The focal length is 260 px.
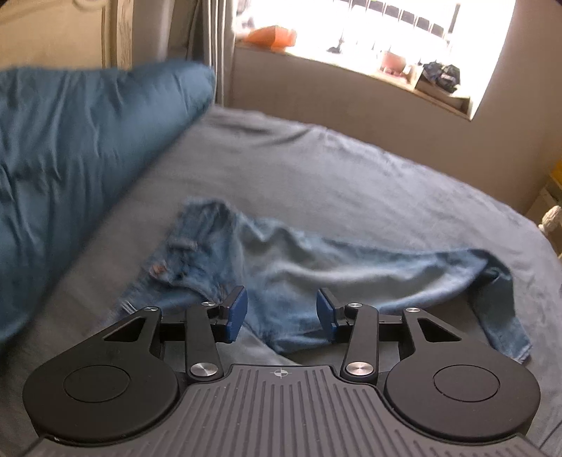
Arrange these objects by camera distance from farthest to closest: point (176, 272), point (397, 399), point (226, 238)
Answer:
point (226, 238) > point (176, 272) > point (397, 399)

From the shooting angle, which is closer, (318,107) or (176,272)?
(176,272)

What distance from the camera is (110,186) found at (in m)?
0.386

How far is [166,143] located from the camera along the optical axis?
55.4 centimetres

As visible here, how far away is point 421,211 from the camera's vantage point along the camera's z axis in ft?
1.901

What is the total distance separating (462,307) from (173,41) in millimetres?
1492

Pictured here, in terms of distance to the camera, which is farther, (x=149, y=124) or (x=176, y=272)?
(x=149, y=124)

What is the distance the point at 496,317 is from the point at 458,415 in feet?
1.721

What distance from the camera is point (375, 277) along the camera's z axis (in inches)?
16.32

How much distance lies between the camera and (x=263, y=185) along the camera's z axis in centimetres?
53.7

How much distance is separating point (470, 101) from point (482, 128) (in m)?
0.189

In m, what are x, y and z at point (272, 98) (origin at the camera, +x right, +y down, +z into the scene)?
(-0.056, -0.735, 1.342)

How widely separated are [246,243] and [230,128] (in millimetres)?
425

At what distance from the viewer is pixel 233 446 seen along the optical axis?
38 millimetres

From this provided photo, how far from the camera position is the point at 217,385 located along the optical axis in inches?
2.20

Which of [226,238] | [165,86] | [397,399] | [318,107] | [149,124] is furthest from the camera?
[318,107]

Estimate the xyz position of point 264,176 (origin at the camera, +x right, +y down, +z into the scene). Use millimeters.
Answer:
(-38, -116, 559)

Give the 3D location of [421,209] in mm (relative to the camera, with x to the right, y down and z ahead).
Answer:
(346, -51, 585)

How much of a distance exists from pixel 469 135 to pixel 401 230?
1152mm

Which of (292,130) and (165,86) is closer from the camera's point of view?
(165,86)

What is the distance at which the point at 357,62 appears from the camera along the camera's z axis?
1384mm

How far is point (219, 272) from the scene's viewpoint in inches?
14.06

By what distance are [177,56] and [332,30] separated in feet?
3.695
